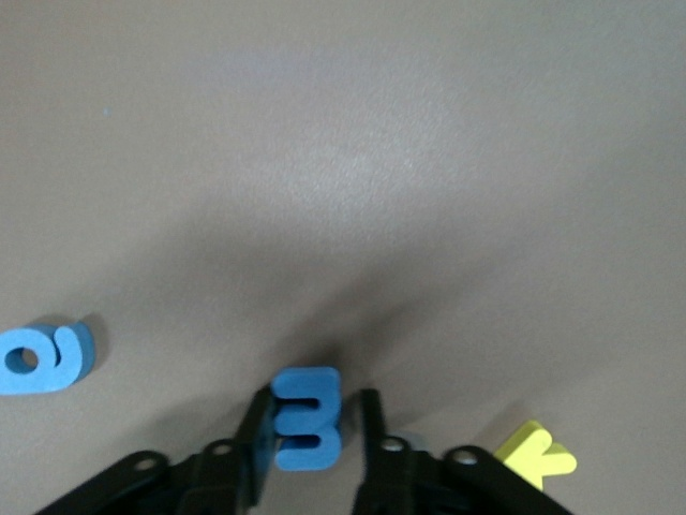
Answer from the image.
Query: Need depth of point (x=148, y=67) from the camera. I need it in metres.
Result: Maybe 0.144 m.
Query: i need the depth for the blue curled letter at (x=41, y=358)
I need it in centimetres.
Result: That's 14.4 cm.
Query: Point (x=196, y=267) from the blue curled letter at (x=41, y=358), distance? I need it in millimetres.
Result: Close to 62 mm.
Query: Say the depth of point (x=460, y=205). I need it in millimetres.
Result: Roughly 150 mm from the viewpoint.
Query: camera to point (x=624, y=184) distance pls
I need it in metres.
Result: Around 0.151 m.
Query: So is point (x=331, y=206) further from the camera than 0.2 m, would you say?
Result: no
